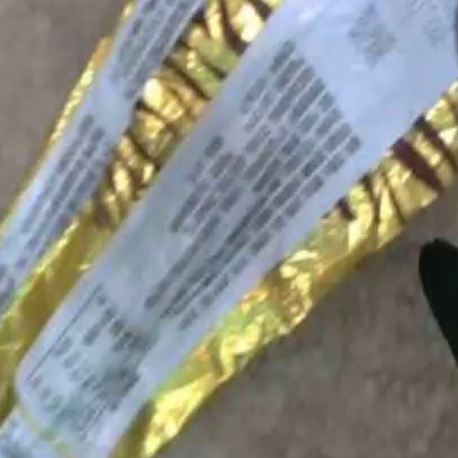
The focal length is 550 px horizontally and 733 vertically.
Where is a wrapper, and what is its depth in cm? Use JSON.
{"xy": [59, 390], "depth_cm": 15.7}
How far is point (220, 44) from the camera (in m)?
0.126
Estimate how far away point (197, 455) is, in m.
0.175
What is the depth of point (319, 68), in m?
0.122
